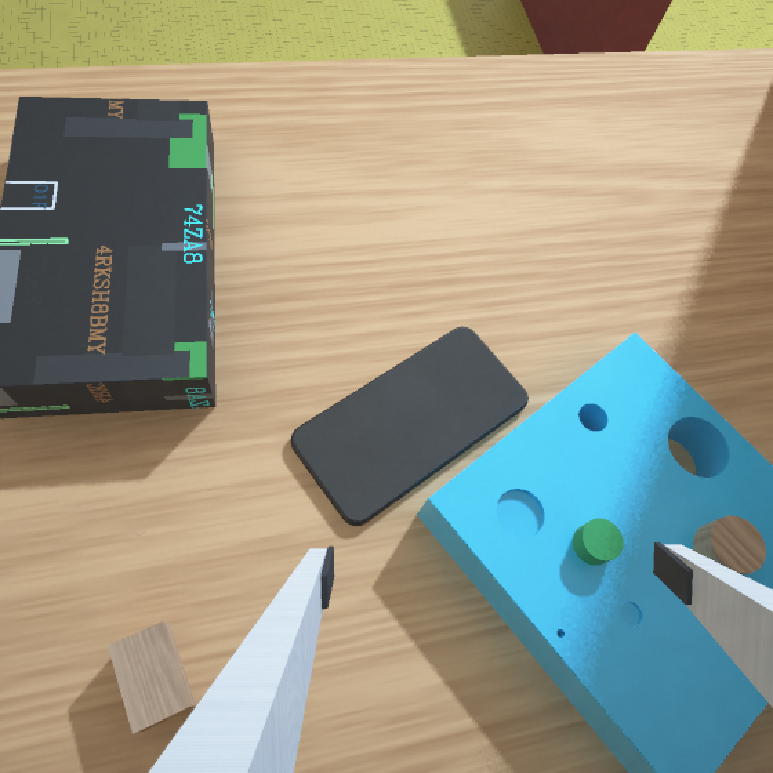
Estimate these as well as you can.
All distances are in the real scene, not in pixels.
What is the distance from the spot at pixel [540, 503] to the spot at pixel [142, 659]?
23.4 centimeters
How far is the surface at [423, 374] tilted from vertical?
90 degrees
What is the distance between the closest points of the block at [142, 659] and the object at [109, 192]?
13.2 centimeters
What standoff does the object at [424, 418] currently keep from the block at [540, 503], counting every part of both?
1.0 centimeters
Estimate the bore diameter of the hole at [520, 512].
2.9 centimeters
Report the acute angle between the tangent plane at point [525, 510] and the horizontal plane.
0 degrees
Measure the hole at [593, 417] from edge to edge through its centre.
1.9 centimeters
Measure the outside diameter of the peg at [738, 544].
3.3 centimeters
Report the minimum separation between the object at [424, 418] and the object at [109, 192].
5.4 centimeters
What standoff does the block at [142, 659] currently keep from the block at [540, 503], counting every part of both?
15.7 centimeters
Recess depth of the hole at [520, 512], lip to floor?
0.5 centimeters
